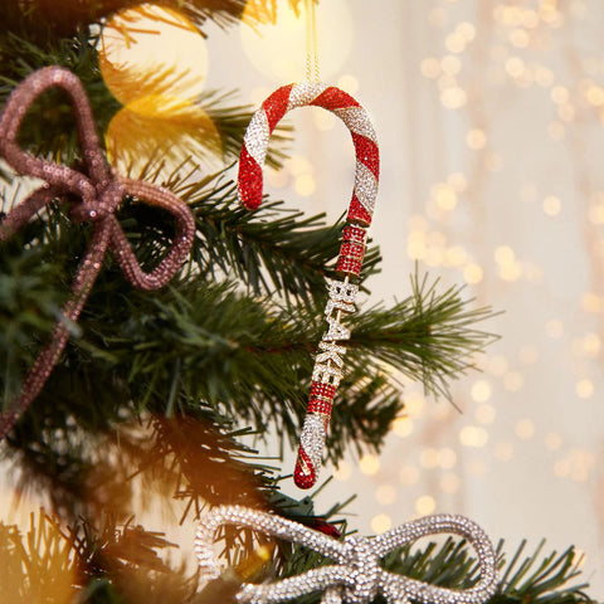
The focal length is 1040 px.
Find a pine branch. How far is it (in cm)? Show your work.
Location: (262, 242)
Opposite edges: (166, 184), (365, 277)
Span in pixels = sqrt((365 - 166)^2 + (277 - 184)^2) = 220 px
Real span: about 8.1 cm
Depth = focal length * real span / span in pixels = 1040 * 8.1 / 220 = 38.3 cm
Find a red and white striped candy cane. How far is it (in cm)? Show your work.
Location: (349, 244)
Opposite edges: (311, 82), (315, 482)
Span in pixels = sqrt((315 - 311)^2 + (482 - 82)^2) = 400 px
Real span: about 14.2 cm
Depth = focal length * real span / span in pixels = 1040 * 14.2 / 400 = 36.9 cm
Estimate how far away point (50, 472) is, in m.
0.381
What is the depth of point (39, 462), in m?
0.379
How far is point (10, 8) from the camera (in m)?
0.351
